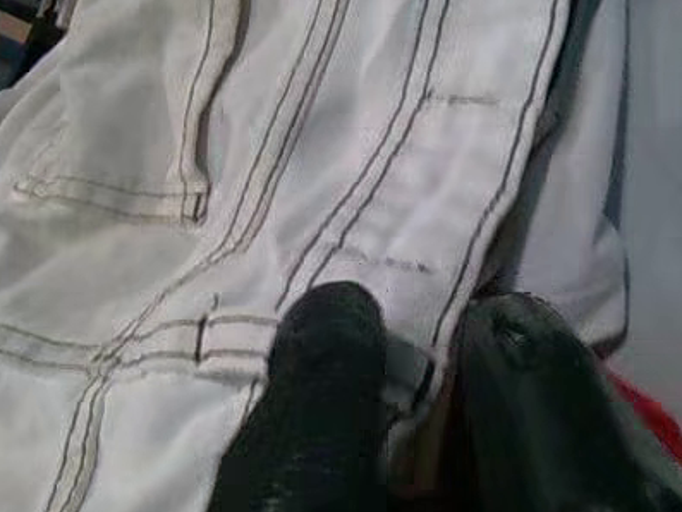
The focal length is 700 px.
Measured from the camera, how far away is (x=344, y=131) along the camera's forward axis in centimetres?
16.0

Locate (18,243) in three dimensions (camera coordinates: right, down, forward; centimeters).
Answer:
(-9.9, -0.4, 21.8)

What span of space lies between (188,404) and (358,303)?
0.188 ft

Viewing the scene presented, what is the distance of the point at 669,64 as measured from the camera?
139 mm

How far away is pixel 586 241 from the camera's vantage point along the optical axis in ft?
0.42

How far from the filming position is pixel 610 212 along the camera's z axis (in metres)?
0.14

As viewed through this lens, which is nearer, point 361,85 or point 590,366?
point 590,366

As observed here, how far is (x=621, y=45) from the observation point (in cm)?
14.4

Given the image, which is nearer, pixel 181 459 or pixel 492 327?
pixel 492 327

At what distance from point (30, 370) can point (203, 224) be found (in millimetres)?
56

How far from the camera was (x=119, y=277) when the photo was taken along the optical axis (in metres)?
0.19

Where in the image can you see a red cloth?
[669,444]

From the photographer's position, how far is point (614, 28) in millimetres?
146

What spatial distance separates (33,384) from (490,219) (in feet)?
0.39

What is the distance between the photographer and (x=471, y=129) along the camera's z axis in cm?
13.7

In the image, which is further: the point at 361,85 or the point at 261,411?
the point at 361,85

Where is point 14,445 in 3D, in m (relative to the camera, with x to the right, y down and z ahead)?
(-0.075, 0.044, 0.162)

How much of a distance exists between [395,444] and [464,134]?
6.5cm
